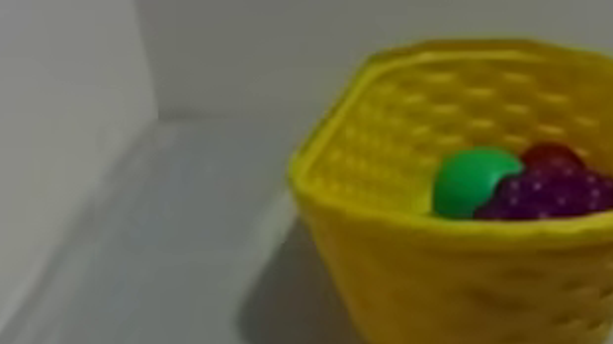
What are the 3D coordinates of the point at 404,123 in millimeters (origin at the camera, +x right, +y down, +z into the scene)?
(67, -33, 524)

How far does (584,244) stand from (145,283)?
330 mm

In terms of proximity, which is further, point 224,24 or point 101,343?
point 224,24

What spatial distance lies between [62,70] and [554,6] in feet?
1.40

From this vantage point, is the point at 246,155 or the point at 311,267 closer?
the point at 311,267

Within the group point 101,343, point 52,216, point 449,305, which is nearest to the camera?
point 449,305

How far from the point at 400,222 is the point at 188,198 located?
339 mm

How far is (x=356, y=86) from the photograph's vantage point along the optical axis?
497mm

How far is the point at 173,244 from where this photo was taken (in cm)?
57.6

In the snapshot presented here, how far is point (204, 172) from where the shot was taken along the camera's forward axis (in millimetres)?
670

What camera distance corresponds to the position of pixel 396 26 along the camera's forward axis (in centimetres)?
68.6

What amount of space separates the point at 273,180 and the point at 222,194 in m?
0.04

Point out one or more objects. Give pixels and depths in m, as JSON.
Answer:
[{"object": "yellow basket", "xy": [487, 291], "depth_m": 0.333}]

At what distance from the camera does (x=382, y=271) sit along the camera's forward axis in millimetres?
351

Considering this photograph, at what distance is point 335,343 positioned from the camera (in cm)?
43.7

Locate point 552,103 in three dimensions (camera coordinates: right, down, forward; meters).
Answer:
(0.167, -0.048, 0.505)

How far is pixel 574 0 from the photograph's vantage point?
24.85 inches

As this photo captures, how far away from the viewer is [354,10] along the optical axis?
0.69 metres
